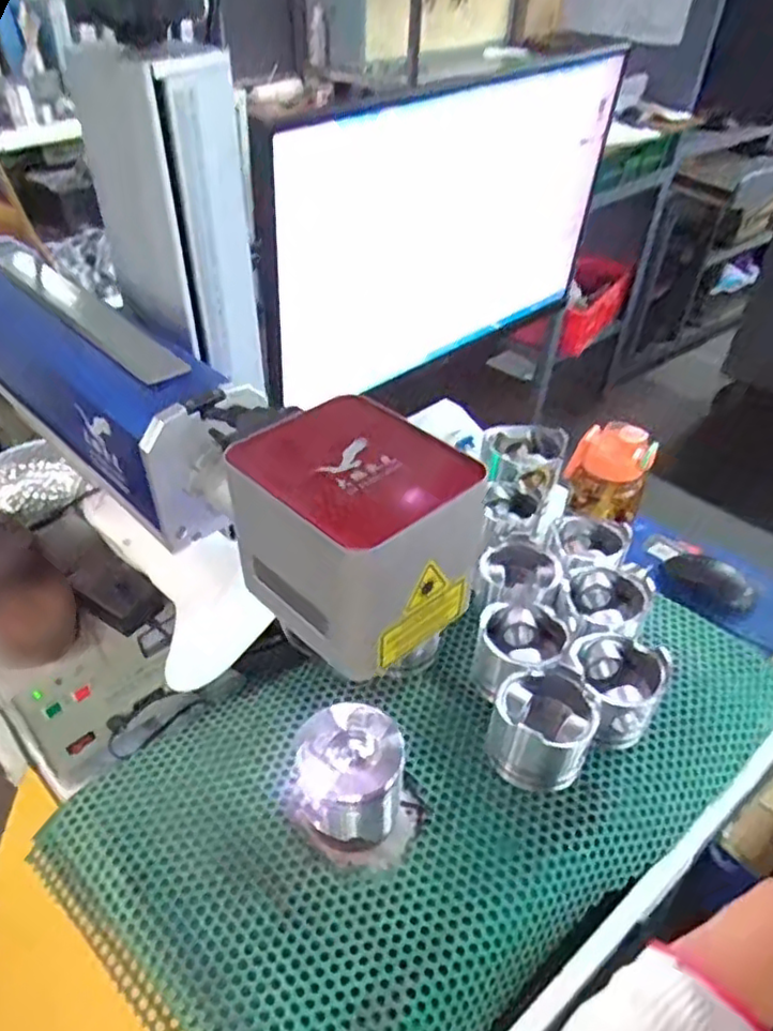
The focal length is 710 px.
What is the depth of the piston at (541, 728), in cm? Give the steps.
Edge pixels: (545, 665), (544, 793)
Actual size ≈ 12.4 cm
Size in the image = √((545 − 544)² + (793 − 665)²) = 128 px
Distance from the camera = focal length × actual size / size in the image = 710 × 12.4 / 128 = 68.8 cm
